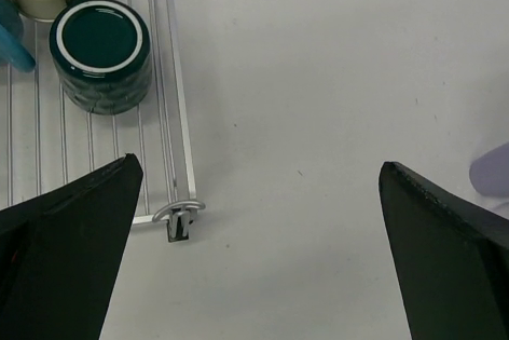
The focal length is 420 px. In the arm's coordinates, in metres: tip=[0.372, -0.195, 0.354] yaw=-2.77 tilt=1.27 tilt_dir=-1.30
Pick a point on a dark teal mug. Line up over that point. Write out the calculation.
Dark teal mug: pixel (98, 35)
Going straight down, the gripper lands at: (177, 238)
Error right in the picture ≈ -0.091 m
Error up in the picture ≈ 0.158 m
Picture right, in the arm's axes = (cos(yaw), sin(yaw)) = (cos(-2.77), sin(-2.77)) = (-0.932, -0.363)
Picture up, in the arm's axes = (-sin(yaw), cos(yaw)) = (0.363, -0.932)
Move = error right × picture right + error up × picture up = -0.091 × (-0.932, -0.363) + 0.158 × (0.363, -0.932) = (0.142, -0.114) m
Target = tip + move = (0.372, -0.195) + (0.142, -0.114) = (0.514, -0.309) m
Length of the move = √(0.142² + (-0.114)²) = 0.182 m
Lined up already (within 0.02 m)? 0.182 ≥ 0.02, so no
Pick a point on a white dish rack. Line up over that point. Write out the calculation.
White dish rack: pixel (12, 139)
Going straight down, the gripper lands at: (177, 238)
Error right in the picture ≈ -0.174 m
Error up in the picture ≈ 0.094 m
Picture right, in the arm's axes = (cos(yaw), sin(yaw)) = (cos(-2.77), sin(-2.77)) = (-0.932, -0.363)
Picture up, in the arm's axes = (-sin(yaw), cos(yaw)) = (0.363, -0.932)
Move = error right × picture right + error up × picture up = -0.174 × (-0.932, -0.363) + 0.094 × (0.363, -0.932) = (0.196, -0.024) m
Target = tip + move = (0.372, -0.195) + (0.196, -0.024) = (0.568, -0.219) m
Length of the move = √(0.196² + (-0.024)²) = 0.197 m
Lined up already (within 0.02 m)? 0.197 ≥ 0.02, so no
